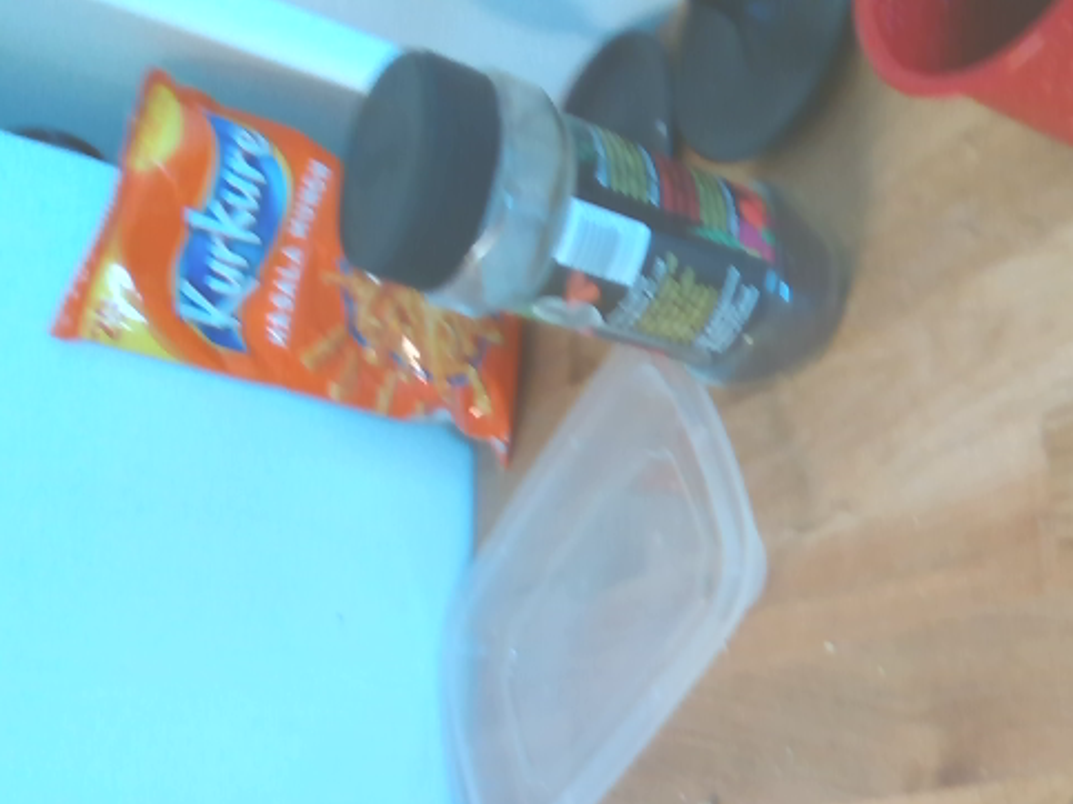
- Any idea how wide the black-lidded jar is? Report lengths in centimeters.
= 5.6
- Next: overall length of the black-lidded jar. Report lengths in centimeters.
= 15.9
- The black-lidded jar and the orange snack bag: which is further from the camera?
= orange snack bag
